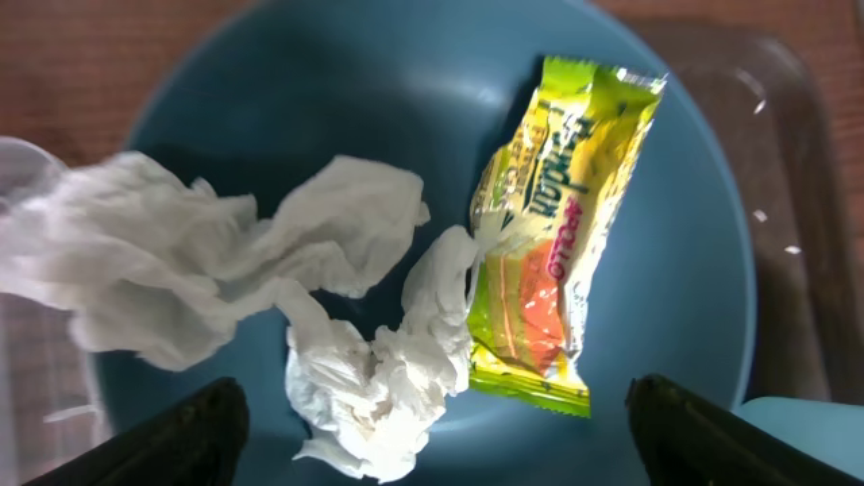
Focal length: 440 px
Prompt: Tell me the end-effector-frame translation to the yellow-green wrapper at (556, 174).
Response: Right 1.9 inches, then up 0.8 inches, then forward 3.7 inches

